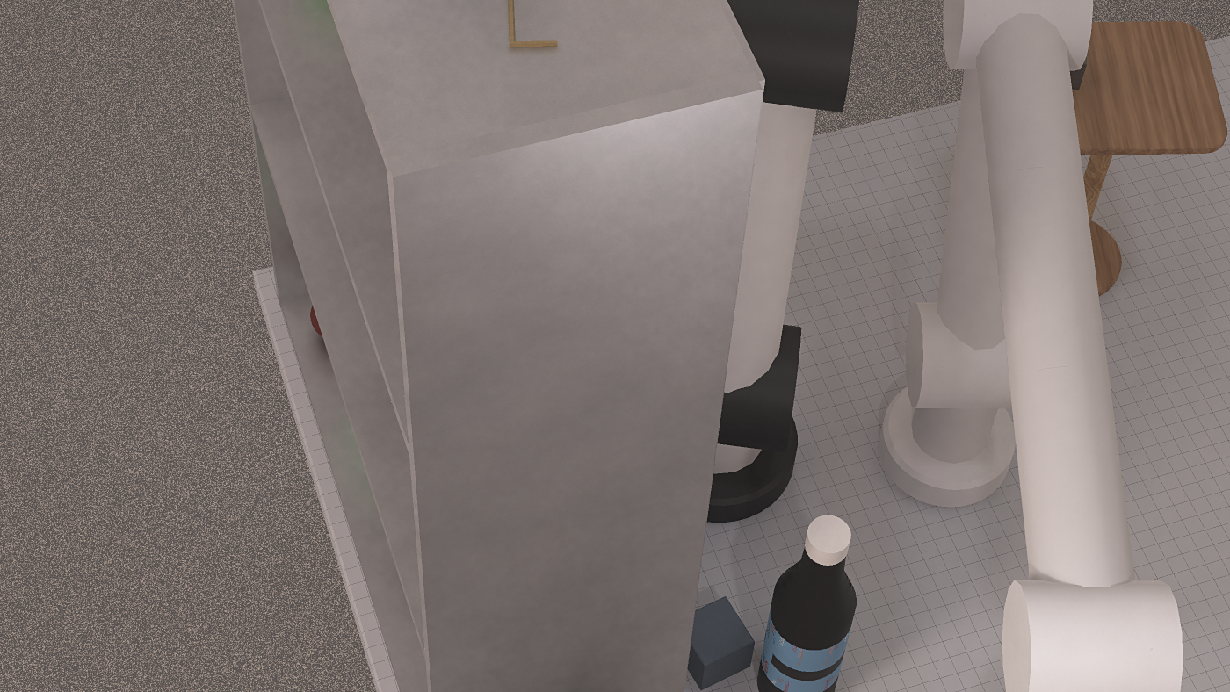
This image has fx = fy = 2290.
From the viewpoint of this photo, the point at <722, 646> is 5.7ft away.
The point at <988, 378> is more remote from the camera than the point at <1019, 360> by 0.9ft.
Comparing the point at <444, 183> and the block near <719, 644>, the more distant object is the block near <719, 644>.
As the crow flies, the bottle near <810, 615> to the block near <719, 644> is 0.4ft.
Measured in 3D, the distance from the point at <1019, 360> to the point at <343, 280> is 1.6ft.
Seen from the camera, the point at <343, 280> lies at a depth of 5.4ft.
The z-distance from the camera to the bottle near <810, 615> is 5.3ft.
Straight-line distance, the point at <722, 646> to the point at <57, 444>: 4.8ft.
